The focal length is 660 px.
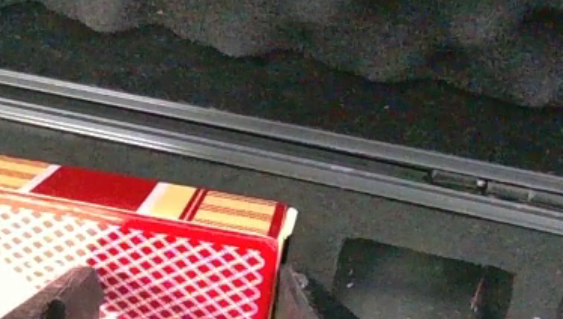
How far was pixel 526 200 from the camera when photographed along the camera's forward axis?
0.500 ft

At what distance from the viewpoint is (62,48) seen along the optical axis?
15.4cm

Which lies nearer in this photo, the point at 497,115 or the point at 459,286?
the point at 497,115

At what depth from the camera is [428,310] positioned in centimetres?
18.0

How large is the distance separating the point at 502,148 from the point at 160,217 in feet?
0.248

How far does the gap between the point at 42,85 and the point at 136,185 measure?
0.107 ft

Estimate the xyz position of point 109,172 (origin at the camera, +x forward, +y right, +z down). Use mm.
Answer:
(159, -43, 3)

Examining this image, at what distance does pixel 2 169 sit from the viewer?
15.0 cm

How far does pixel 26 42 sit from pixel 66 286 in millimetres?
66

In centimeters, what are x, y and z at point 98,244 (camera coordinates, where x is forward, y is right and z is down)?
(14.0, -4.1, 1.9)

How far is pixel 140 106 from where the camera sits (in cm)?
15.1

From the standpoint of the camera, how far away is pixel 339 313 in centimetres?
10.8

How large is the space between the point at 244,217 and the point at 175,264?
0.018 metres

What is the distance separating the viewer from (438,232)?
156 mm

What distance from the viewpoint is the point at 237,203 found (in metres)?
0.151

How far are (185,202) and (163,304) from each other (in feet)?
0.078

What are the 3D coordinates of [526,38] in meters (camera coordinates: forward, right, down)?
(0.143, 0.050, -0.025)

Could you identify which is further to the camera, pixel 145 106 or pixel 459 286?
pixel 459 286

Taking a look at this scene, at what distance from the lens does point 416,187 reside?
0.153 meters

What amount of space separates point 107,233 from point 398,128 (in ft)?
0.224
